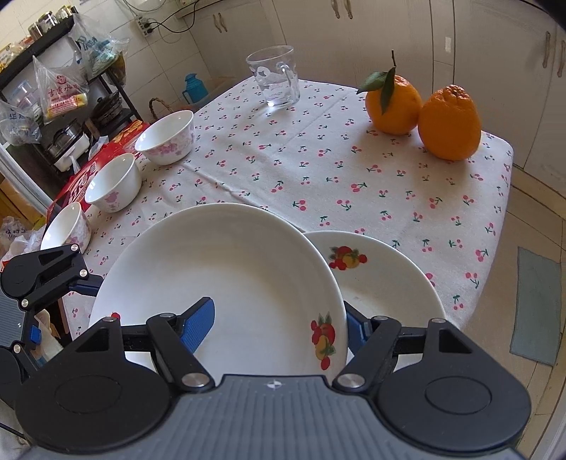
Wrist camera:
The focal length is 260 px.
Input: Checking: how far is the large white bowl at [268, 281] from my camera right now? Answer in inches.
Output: 6.2 in.
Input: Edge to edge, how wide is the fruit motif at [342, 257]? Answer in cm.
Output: Maybe 1.8 cm.
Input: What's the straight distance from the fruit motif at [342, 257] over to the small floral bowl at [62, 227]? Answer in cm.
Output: roughly 46.2 cm
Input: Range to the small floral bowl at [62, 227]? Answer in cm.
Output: It's roughly 35.8 cm from the lens.
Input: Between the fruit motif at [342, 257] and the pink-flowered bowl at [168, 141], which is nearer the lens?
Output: The fruit motif, it seems.
